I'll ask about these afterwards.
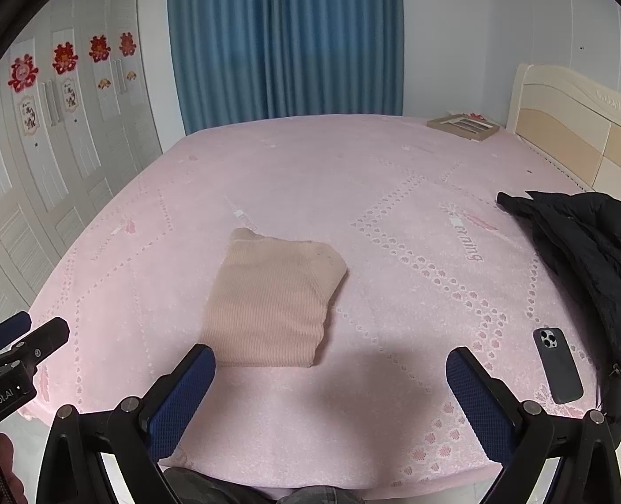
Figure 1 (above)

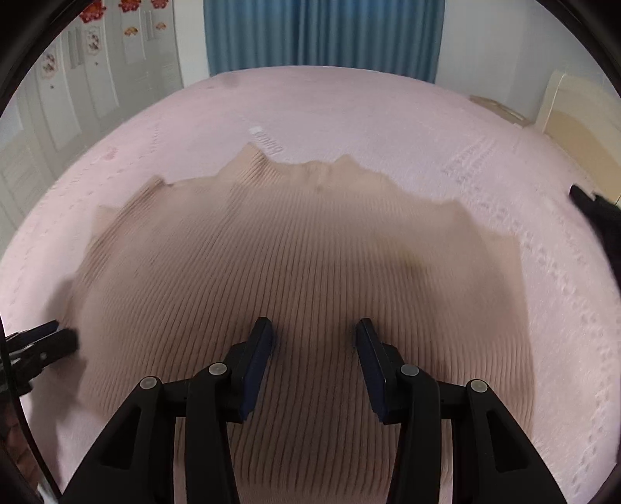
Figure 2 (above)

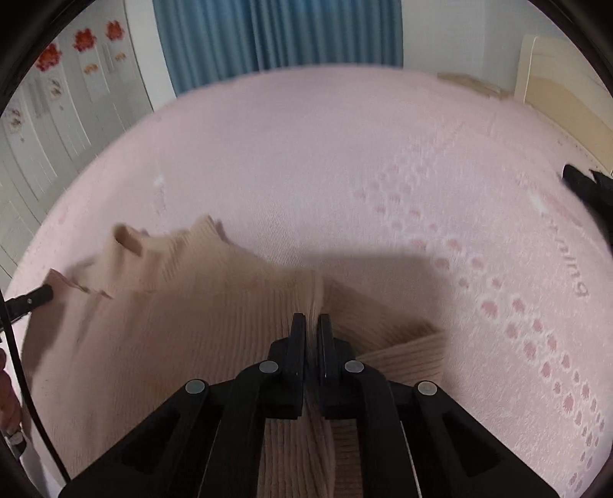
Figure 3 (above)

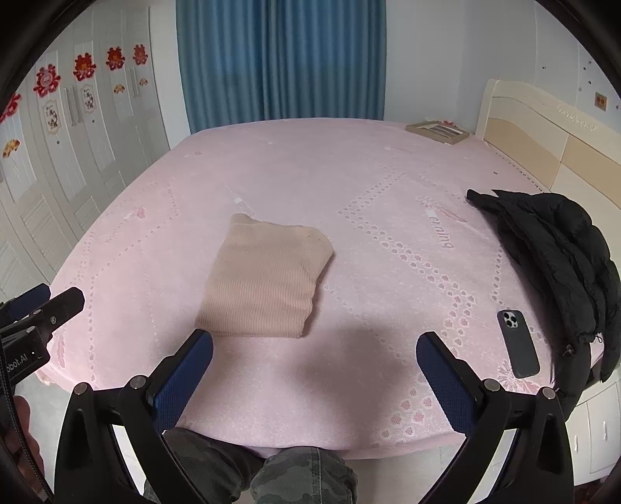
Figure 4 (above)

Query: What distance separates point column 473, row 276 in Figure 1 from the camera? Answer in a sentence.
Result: The z-distance from the camera to point column 473, row 276 in Figure 1 is 45.7 cm.
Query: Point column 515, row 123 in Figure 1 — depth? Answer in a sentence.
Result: The camera sees point column 515, row 123 in Figure 1 at a depth of 126.5 cm.
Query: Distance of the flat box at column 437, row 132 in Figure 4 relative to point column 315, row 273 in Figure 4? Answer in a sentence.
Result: The flat box at column 437, row 132 in Figure 4 lies at a distance from point column 315, row 273 in Figure 4 of about 143.3 cm.
